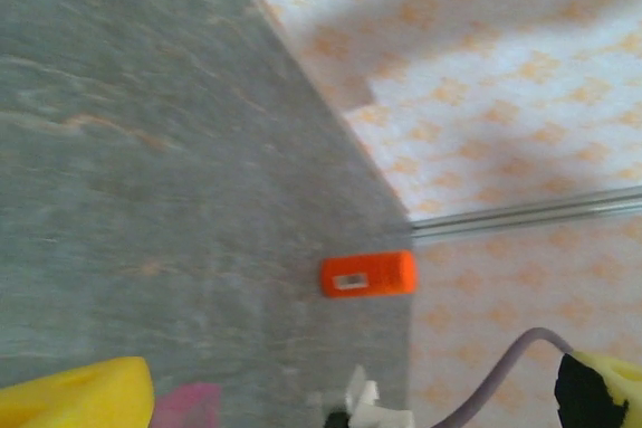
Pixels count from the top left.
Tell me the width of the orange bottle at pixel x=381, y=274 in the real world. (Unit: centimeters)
roughly 4.8 centimeters
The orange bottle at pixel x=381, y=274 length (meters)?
roughly 0.118 meters
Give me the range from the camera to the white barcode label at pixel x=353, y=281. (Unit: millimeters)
roughly 525 millimeters
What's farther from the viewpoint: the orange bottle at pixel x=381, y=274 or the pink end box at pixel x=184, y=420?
the orange bottle
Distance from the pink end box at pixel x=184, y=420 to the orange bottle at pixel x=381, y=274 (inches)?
roughly 12.2 inches
